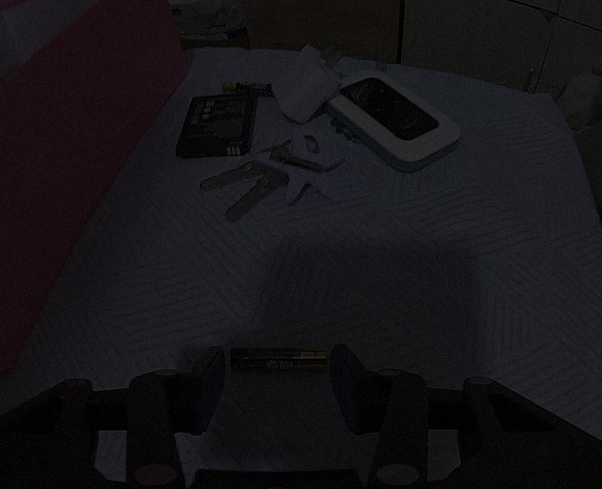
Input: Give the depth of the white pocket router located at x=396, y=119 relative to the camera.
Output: Depth: 0.258 m.
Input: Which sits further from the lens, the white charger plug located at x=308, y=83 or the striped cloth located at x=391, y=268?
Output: The white charger plug is farther.
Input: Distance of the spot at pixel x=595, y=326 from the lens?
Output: About 0.181 m.
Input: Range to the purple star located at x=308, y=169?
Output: Estimated at 0.240 m.
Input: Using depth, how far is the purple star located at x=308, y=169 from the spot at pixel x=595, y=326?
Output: roughly 0.190 m
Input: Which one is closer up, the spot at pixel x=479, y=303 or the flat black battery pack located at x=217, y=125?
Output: The spot at pixel x=479, y=303 sits closer.
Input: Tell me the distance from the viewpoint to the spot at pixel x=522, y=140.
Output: It's 0.265 m away.
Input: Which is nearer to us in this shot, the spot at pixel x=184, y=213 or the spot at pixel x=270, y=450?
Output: The spot at pixel x=270, y=450, by the look of it.
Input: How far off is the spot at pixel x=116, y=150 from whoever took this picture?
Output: It's 0.254 m away.
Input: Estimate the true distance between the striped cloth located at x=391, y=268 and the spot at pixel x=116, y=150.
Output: Roughly 0.193 m.
